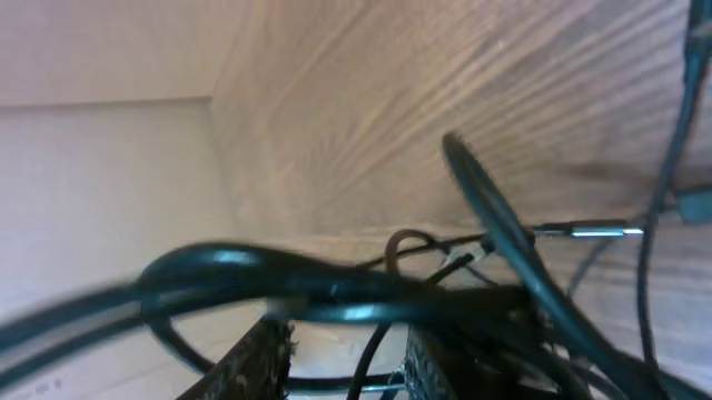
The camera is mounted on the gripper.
1. Locate a silver plug and estimate the distance from the camera (millimeters).
column 590, row 232, 211 millimeters
